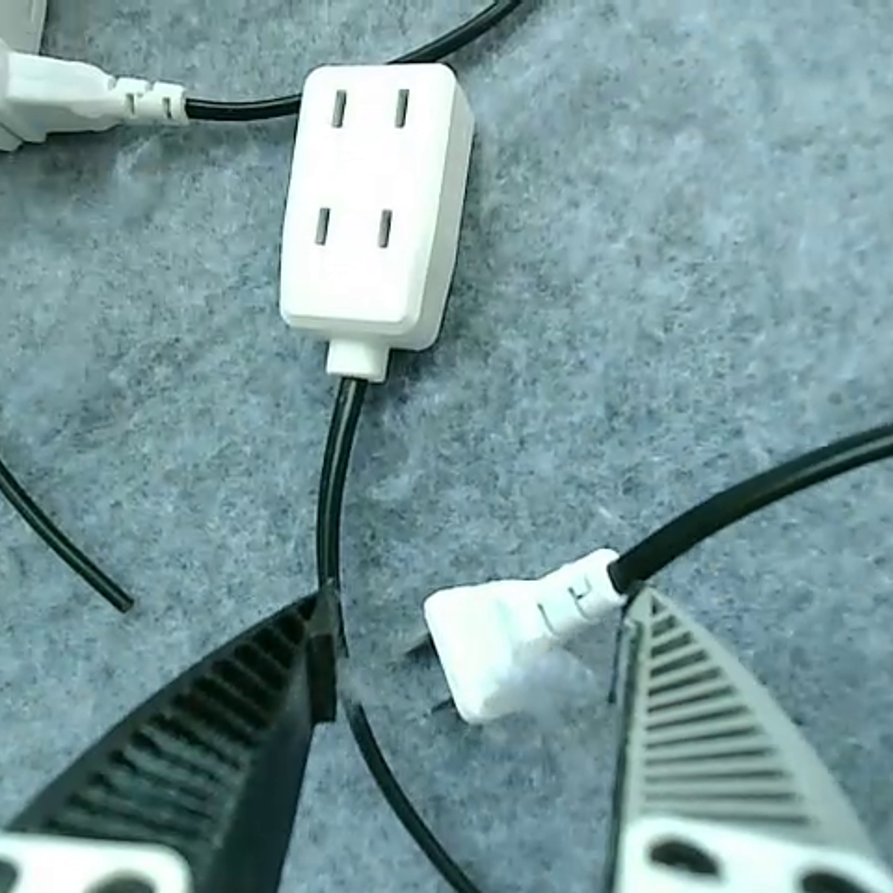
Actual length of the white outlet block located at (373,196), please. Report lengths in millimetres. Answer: 62
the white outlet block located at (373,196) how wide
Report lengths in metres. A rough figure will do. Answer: 0.04
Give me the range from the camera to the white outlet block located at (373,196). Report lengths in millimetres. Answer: 167
